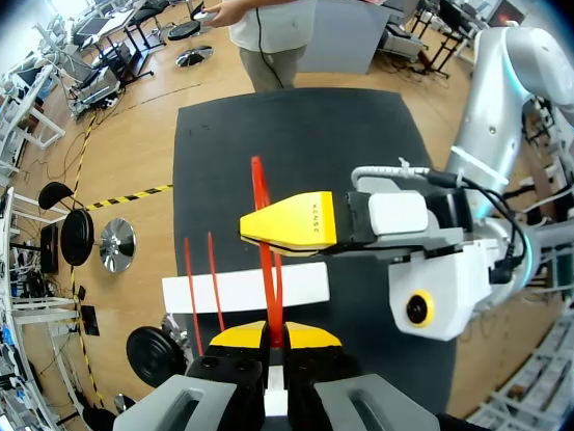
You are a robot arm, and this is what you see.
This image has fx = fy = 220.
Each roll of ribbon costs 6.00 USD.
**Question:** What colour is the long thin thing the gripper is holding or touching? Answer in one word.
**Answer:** Red

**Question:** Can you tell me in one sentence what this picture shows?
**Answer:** A robot workspace seen from above, with a dark table holding a long white object and thin red strips, a second robot arm with a yellow-tipped gripper, and a person standing at the far side.

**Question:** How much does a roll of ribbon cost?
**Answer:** 6.00 USD

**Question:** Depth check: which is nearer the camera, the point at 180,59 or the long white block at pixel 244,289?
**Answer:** The long white block at pixel 244,289.

